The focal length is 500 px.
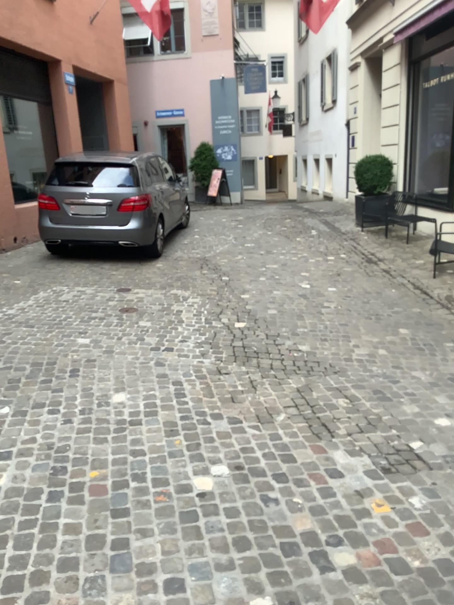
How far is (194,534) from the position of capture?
2.16 meters

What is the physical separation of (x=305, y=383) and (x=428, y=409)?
86 cm

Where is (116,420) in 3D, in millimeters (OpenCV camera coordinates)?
(-677, 768, 3049)

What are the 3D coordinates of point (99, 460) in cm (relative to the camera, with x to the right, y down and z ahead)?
(-67, 88, 264)

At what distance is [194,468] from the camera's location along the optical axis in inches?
103

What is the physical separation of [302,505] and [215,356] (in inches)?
72.2

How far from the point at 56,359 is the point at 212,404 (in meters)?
1.39

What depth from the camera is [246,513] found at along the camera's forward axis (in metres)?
2.32

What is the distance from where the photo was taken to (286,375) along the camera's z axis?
3822mm

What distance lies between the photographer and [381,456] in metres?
2.81

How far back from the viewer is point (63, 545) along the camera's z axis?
2.05 metres

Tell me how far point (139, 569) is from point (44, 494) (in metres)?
0.66

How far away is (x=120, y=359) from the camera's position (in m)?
3.95

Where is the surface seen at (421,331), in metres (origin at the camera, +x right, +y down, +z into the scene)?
(1.91, 0.34, 4.86)

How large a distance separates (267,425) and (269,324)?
186cm

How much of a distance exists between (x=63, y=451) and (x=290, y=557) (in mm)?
1342

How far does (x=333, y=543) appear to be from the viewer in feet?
7.11

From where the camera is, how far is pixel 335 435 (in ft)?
9.91
